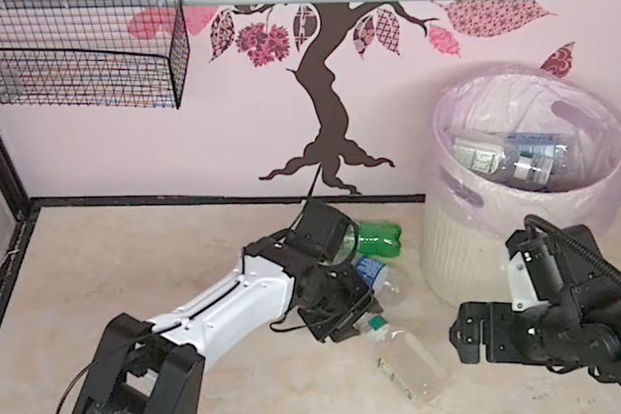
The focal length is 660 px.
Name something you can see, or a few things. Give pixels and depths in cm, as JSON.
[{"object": "black wire basket", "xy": [107, 35], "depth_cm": 96.7}]
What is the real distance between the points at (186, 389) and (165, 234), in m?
0.684
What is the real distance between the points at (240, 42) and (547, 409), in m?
0.730
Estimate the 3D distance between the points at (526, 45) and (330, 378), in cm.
61.4
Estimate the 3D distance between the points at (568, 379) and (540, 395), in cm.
6.2
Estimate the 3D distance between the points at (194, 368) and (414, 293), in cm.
60.3
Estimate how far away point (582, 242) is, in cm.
59.8
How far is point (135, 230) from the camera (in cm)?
119.8
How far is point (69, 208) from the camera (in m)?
1.263
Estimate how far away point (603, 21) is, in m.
1.028
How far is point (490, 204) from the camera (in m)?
0.855
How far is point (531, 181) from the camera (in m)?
0.970
